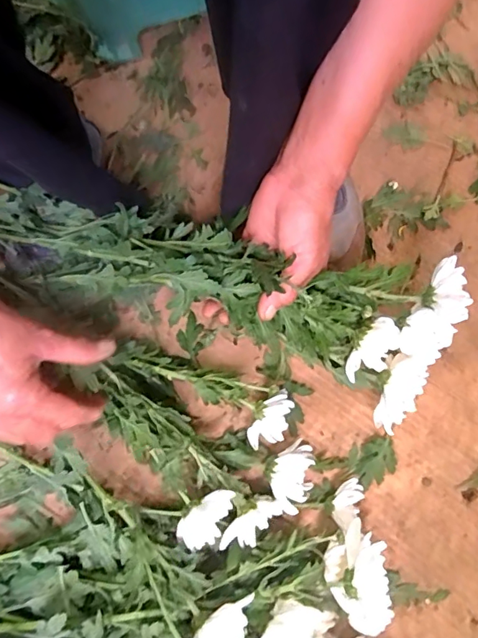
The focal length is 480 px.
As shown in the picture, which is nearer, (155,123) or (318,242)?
(318,242)

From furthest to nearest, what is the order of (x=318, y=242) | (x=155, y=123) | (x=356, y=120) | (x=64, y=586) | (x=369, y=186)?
(x=155, y=123) > (x=369, y=186) > (x=64, y=586) > (x=318, y=242) > (x=356, y=120)

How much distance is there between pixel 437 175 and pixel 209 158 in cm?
24.8

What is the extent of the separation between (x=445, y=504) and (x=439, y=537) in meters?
0.027

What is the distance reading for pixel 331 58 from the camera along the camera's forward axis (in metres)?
0.319

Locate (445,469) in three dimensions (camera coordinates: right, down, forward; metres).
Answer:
(0.187, 0.134, 0.417)

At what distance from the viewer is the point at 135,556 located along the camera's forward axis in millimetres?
386

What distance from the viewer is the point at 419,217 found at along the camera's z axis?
0.471 meters

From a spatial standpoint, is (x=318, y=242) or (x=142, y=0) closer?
(x=318, y=242)

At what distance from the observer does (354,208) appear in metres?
0.464

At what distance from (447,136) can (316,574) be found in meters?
0.443

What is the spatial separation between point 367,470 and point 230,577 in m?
0.141

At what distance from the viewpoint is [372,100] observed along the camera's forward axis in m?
0.320

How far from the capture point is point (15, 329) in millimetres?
367

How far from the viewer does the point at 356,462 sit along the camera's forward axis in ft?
1.409

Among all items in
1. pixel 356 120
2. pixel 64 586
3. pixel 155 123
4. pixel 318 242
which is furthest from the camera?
pixel 155 123

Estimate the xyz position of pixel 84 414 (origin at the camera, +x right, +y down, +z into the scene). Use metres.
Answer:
(-0.115, 0.072, 0.400)

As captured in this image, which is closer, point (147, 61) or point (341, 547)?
point (341, 547)

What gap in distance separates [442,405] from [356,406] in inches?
3.16

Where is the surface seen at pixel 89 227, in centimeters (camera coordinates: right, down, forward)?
(-12.9, -8.4, 44.8)

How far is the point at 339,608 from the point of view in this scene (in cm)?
38.3

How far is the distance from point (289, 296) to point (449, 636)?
0.305 metres

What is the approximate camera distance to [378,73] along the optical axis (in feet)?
1.008
